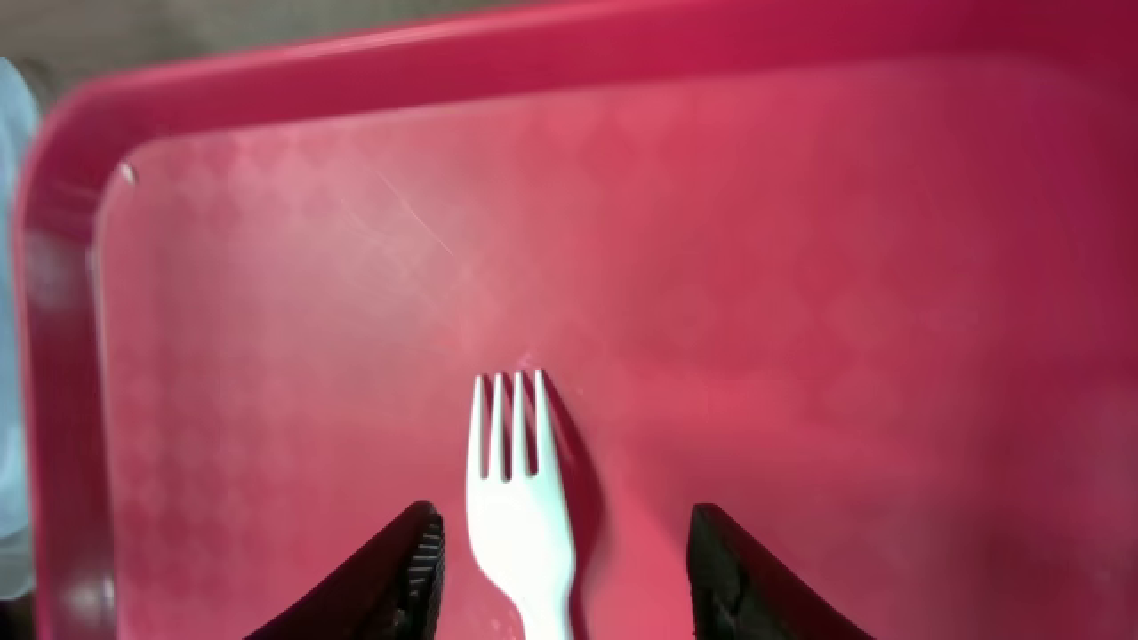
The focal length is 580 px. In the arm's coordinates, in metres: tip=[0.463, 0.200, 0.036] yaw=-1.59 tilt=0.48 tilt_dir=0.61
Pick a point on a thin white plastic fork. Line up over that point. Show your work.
Thin white plastic fork: at (520, 527)
Spot straight below the gripper: (616, 461)
Gap right in the image ≈ -0.021 m
Gap up in the image ≈ -0.015 m
Image right, in the arm's axes = (cos(yaw), sin(yaw)) = (cos(-1.59), sin(-1.59)) = (-0.019, -1.000)
Image up, in the arm's axes = (-sin(yaw), cos(yaw)) = (1.000, -0.019)
Move = gap right × image right + gap up × image up = -0.021 × (-0.019, -1.000) + (-0.015) × (1.000, -0.019) = (-0.015, 0.021) m
Target = tip + move = (0.463, 0.200) + (-0.015, 0.021) = (0.448, 0.221) m
Distance to move = √((-0.015)² + 0.021²) = 0.026 m
Lined up before the move (within 0.02 m)? 0.026 ≥ 0.02, so no
